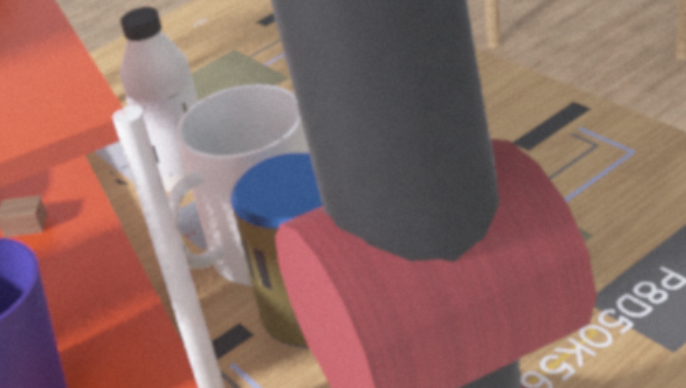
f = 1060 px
What's the depth to the spot at pixel (404, 281), in millimeters? Answer in JSON. -> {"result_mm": 441}
Hey, which is nearer the camera, the spot at pixel (17, 258) or the spot at pixel (114, 261)? Answer in JSON. -> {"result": "spot at pixel (17, 258)"}
Compare the depth of the block at (22, 217) and the spot at pixel (210, 80). Which is farther? Answer in JSON. -> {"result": "spot at pixel (210, 80)"}
Check which of the spot at pixel (230, 238) and the spot at pixel (567, 289) is farther from the camera. Answer in JSON. -> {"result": "spot at pixel (230, 238)"}
Give me the direct distance from the block at (22, 217) to the spot at pixel (230, 238). Measure in millimeters. Answer in JSON. -> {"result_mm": 187}
Please verify whether the lens is less than 2000 mm from the spot at pixel (20, 281). Answer in JSON. -> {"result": true}
How long would a straight line from the spot at pixel (17, 258) to the spot at pixel (210, 80) be, in millimeters? Answer in JSON. -> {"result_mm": 387}
